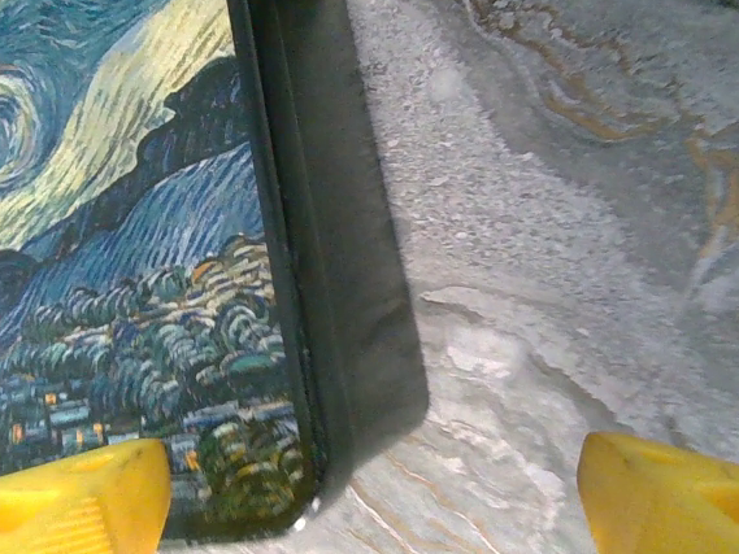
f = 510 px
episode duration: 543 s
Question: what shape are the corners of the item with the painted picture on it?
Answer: They're rounded.

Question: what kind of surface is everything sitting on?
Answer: grey marbled stone-look surface

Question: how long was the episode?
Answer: 543 s

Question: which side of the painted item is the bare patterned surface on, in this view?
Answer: to its right

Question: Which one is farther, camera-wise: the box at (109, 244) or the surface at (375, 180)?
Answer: The surface at (375, 180).

